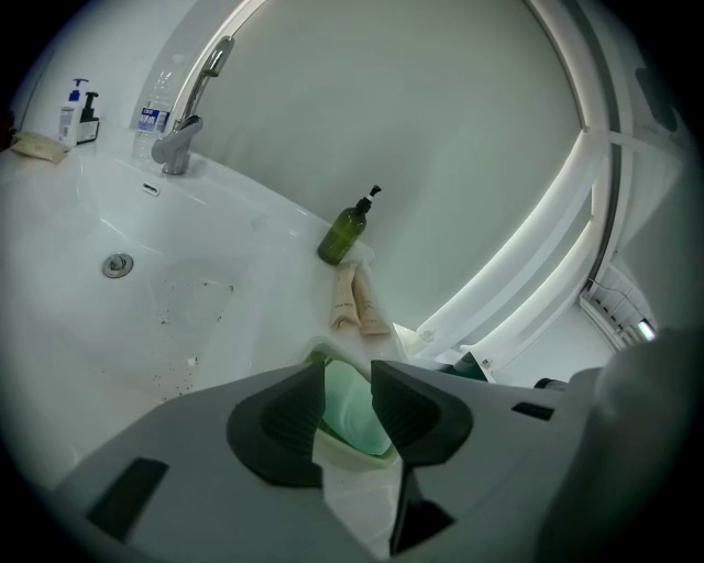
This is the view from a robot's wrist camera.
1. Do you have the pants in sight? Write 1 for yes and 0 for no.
0
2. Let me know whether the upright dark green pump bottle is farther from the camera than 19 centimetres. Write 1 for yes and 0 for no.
1
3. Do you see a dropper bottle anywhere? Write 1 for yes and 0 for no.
0
